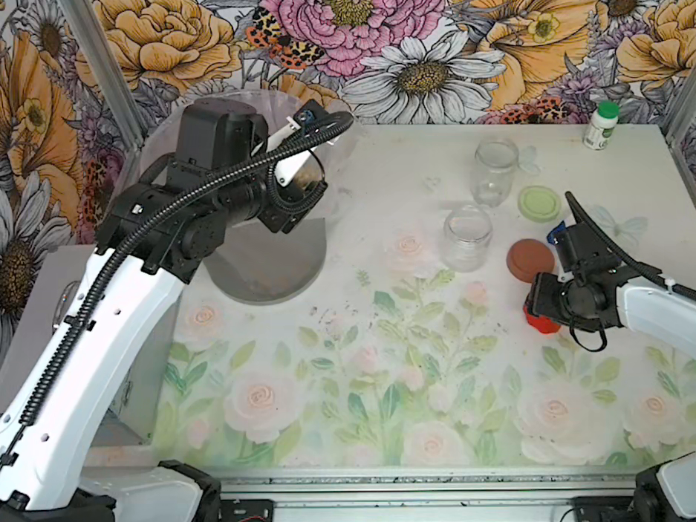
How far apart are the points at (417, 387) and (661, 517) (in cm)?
35.6
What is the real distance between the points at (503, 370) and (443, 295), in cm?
16.0
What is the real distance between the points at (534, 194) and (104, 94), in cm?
88.9
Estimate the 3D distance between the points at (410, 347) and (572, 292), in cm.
28.4
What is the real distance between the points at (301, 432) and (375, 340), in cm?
18.4
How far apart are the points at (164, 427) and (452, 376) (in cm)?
44.3
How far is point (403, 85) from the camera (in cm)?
118.2
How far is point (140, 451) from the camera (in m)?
0.818
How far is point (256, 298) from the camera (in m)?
0.972
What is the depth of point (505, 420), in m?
0.852
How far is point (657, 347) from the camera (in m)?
0.922
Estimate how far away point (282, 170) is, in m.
0.606
